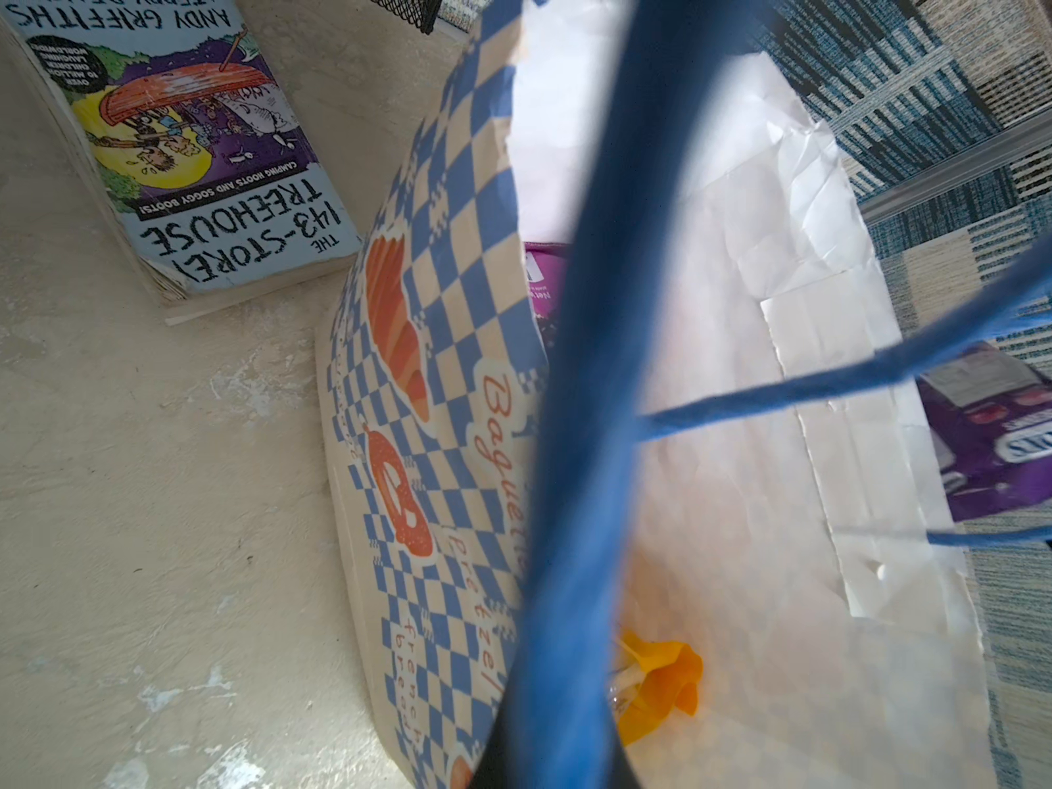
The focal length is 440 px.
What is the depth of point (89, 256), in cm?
26.1
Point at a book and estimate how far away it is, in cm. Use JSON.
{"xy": [198, 166], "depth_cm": 27.6}
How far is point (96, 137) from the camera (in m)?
0.246
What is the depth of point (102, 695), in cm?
23.0
